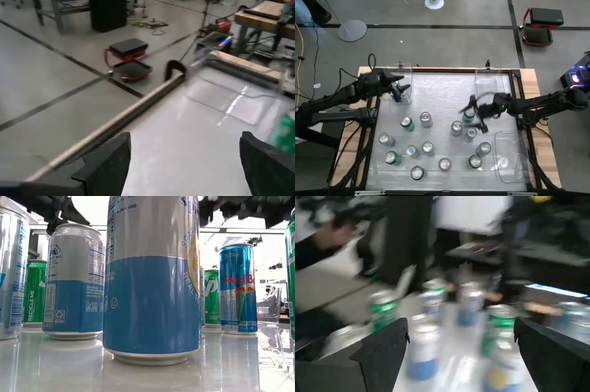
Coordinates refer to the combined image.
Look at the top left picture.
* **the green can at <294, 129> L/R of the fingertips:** right
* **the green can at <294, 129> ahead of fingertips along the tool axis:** 9.6 inches
